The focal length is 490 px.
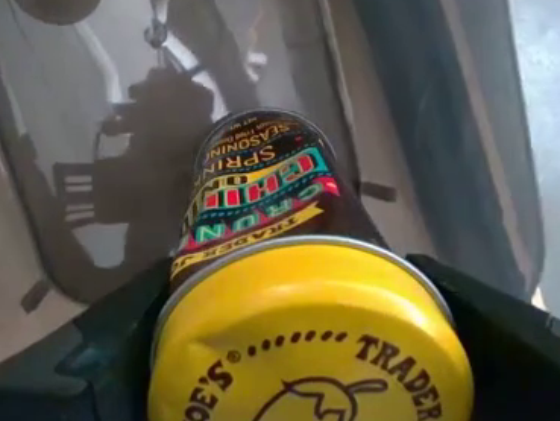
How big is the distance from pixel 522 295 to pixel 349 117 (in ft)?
0.319

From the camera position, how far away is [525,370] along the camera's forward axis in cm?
6.8

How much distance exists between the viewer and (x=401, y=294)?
0.222ft

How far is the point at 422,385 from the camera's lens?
0.228 ft

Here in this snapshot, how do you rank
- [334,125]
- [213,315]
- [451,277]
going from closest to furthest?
[213,315] → [451,277] → [334,125]

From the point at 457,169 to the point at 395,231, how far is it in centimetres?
3.3

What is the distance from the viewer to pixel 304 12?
17.5cm

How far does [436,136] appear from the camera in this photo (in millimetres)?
177

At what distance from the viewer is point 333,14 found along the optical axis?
17.6 cm

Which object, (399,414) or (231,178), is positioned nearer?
(399,414)

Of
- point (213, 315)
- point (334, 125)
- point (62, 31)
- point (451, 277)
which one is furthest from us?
point (334, 125)

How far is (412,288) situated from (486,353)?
1.7 centimetres

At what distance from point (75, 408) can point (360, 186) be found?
15.0 cm

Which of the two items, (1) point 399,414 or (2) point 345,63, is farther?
(2) point 345,63

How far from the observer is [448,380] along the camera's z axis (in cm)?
7.0

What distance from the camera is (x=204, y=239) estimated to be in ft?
0.285

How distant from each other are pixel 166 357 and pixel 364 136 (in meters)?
0.136

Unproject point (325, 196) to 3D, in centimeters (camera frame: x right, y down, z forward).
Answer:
(0.8, -0.3, 9.0)

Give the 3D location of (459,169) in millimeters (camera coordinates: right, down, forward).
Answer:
(64, -15, 181)

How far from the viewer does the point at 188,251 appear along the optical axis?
85 mm

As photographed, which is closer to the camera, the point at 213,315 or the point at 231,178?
the point at 213,315

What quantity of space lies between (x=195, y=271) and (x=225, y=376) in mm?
19

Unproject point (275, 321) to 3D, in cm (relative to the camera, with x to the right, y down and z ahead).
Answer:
(-0.1, 1.4, 6.3)
